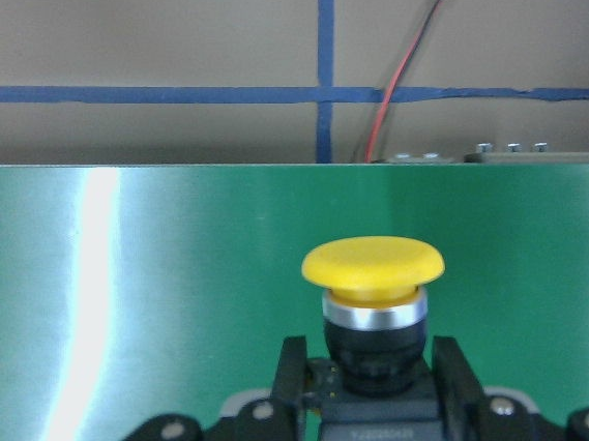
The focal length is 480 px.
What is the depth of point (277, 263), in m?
0.235
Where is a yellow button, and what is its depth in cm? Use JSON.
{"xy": [374, 270], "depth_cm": 13.9}
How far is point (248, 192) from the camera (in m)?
0.232
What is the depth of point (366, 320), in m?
0.135
